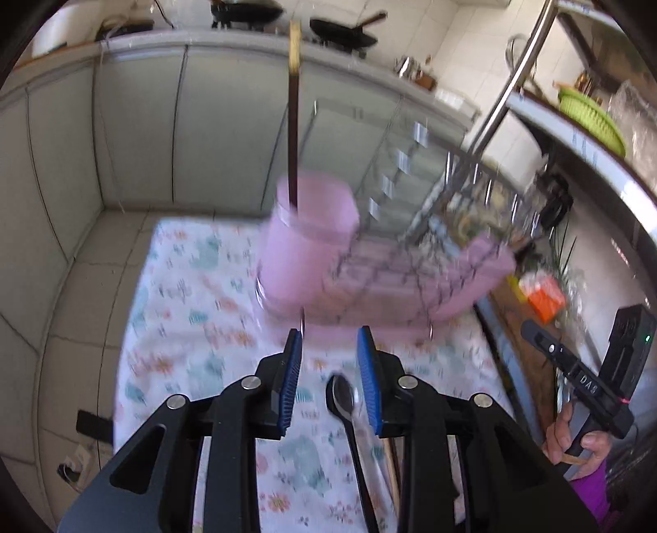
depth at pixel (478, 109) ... 80.6cm
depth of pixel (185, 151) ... 75.6cm
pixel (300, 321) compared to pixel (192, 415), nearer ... pixel (192, 415)
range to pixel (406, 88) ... 72.8cm
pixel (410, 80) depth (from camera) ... 94.0cm
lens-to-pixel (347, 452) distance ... 20.7cm
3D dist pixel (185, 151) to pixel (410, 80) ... 106.9cm
